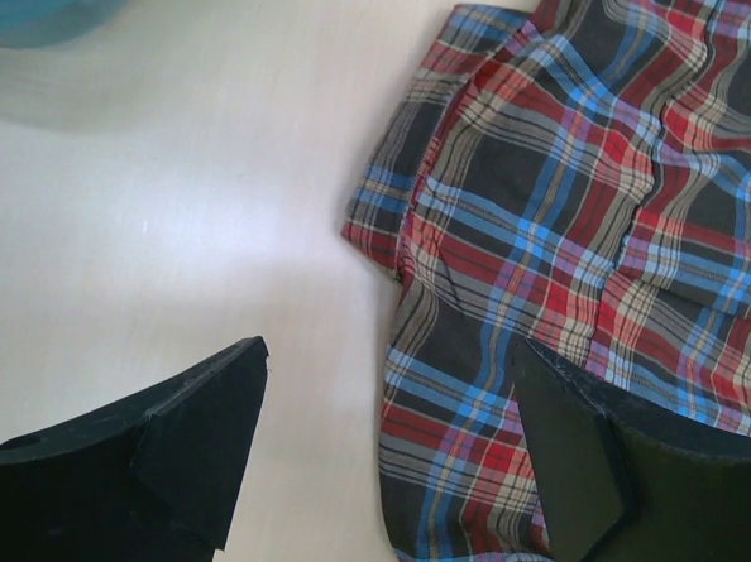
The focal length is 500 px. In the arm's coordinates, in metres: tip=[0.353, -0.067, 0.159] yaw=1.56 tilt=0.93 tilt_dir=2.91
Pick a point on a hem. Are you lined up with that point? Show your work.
Hem: pixel (443, 490)
Going straight down, the gripper lands at: (327, 323)
Error right in the image ≈ 0.070 m
Error up in the image ≈ -0.106 m
Image right, in the arm's axes = (cos(yaw), sin(yaw)) = (cos(1.56), sin(1.56)) = (0.011, 1.000)
Image up, in the arm's axes = (-sin(yaw), cos(yaw)) = (-1.000, 0.011)
Move = error right * image right + error up * image up = 0.070 * (0.011, 1.000) + (-0.106) * (-1.000, 0.011) = (0.107, 0.069) m
Goal = tip + move = (0.353, -0.067) + (0.107, 0.069) = (0.460, 0.002) m
Distance to move = sqrt(0.107^2 + 0.069^2) = 0.127 m
Lined up (within 0.02 m)? 0.127 >= 0.02, so no
